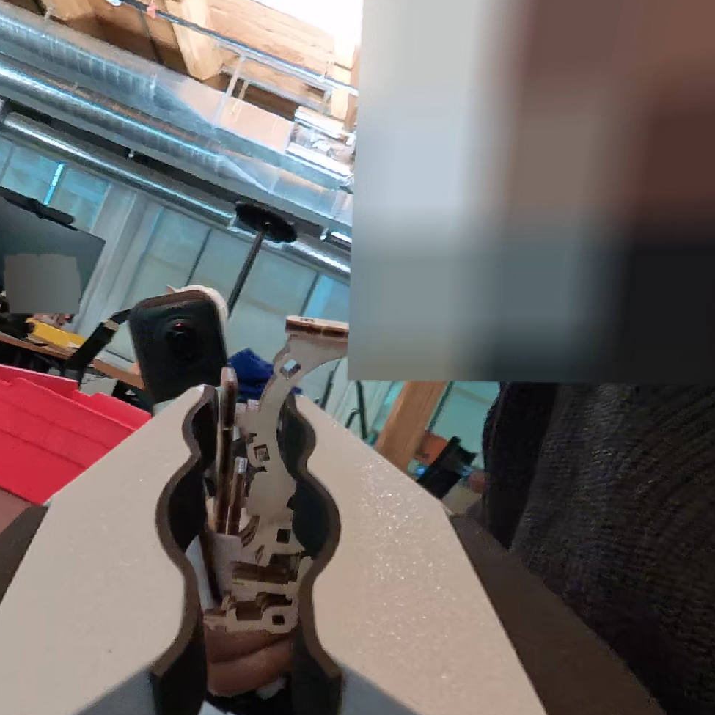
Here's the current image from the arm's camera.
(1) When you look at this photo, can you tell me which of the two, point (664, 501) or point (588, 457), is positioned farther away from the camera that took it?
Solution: point (588, 457)
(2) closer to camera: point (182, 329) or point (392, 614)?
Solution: point (392, 614)
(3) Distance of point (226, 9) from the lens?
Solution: 432.2 centimetres
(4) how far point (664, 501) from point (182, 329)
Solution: 21.2 centimetres
